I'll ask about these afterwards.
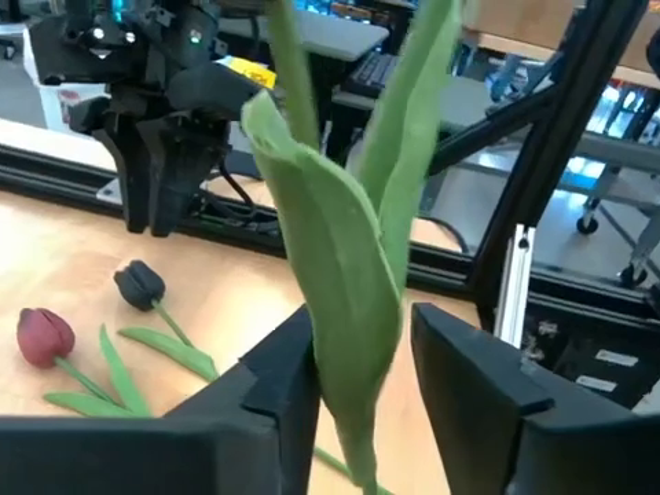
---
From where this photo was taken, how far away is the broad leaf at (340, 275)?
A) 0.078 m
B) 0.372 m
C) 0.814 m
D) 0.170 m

A

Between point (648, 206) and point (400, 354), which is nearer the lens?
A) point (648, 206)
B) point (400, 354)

B

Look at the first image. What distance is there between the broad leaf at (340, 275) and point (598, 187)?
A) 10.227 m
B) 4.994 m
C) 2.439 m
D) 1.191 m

C

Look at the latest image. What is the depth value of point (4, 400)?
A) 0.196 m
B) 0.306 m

B

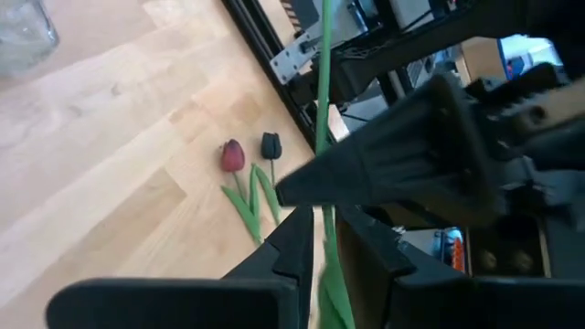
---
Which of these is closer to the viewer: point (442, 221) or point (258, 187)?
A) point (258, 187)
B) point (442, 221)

B

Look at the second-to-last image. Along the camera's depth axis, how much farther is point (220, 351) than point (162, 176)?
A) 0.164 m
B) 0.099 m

B

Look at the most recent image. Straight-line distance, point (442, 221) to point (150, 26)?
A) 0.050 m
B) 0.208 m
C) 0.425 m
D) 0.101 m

C

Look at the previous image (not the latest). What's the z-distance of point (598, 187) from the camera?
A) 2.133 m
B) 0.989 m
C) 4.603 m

A

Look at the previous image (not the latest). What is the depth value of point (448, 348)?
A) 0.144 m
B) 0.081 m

B

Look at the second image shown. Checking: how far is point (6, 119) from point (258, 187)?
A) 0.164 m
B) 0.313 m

B

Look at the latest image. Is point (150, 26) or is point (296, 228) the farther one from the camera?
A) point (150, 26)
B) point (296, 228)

A

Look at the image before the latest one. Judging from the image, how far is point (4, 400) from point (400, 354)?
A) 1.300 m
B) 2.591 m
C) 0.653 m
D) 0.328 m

D

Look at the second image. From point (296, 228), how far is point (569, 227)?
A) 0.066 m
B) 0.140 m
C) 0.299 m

B

